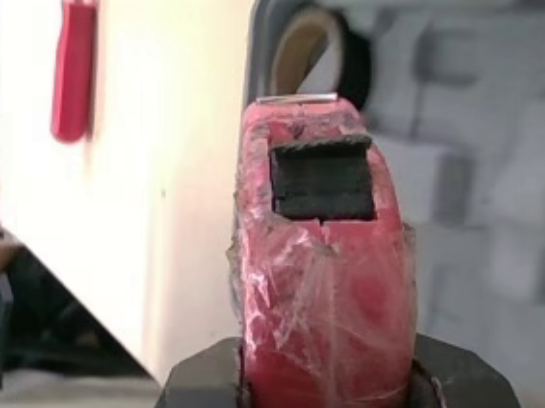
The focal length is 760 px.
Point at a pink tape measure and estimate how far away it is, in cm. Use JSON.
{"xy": [326, 316], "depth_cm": 8.0}
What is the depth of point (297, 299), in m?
0.08
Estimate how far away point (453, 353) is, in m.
0.09
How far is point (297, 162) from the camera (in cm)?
9.1
